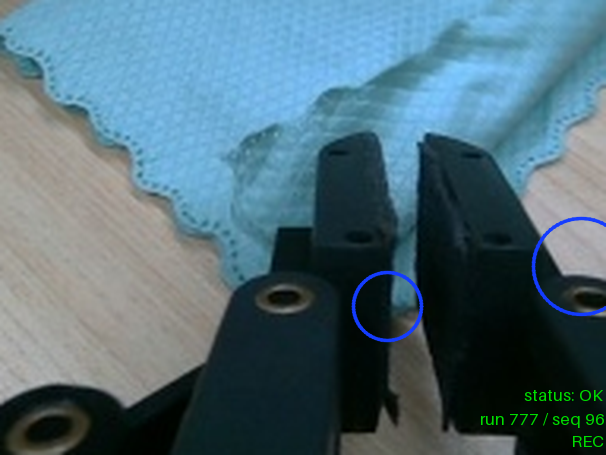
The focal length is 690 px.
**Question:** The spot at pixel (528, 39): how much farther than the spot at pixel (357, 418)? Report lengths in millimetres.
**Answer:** 66 millimetres

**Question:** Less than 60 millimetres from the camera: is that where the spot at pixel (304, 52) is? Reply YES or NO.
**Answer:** NO

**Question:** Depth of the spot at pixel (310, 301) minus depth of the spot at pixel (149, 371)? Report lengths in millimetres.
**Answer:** -47 millimetres

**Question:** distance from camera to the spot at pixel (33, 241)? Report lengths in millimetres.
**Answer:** 131 millimetres

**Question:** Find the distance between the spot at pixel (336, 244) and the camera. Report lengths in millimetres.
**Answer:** 76 millimetres

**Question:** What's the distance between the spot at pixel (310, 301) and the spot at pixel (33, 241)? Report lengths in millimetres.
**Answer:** 79 millimetres

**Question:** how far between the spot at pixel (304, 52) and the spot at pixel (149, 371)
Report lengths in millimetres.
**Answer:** 75 millimetres

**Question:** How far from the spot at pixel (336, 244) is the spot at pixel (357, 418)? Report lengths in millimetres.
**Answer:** 20 millimetres

